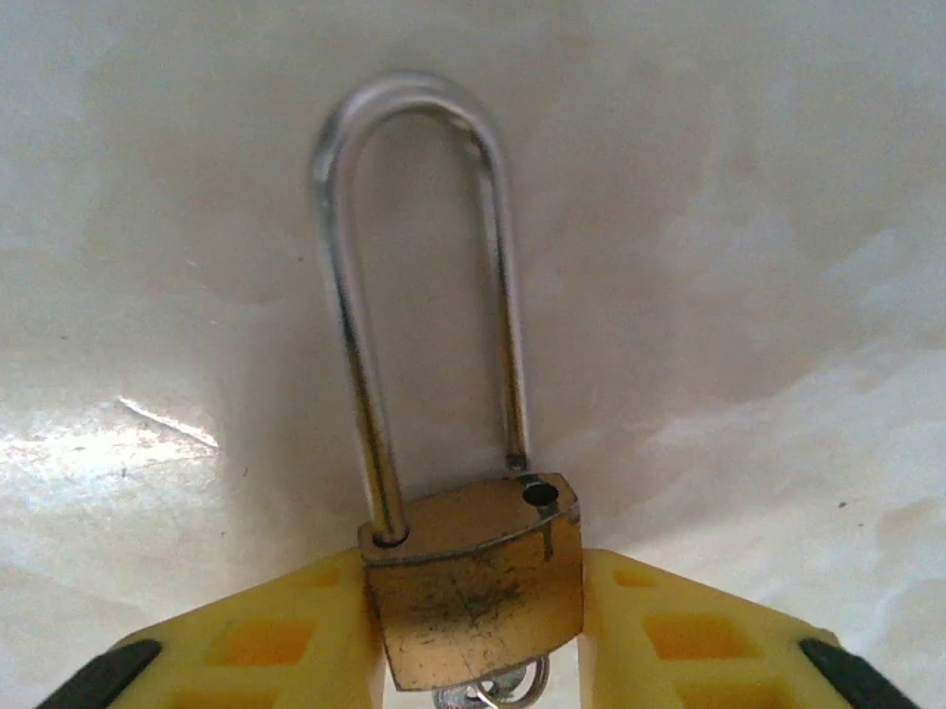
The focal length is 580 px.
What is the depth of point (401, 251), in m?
0.07
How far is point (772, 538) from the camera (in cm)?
10.6
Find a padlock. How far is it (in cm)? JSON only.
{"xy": [475, 564], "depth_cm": 7.7}
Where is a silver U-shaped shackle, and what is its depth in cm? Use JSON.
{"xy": [402, 92], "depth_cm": 6.5}
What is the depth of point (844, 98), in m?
0.07
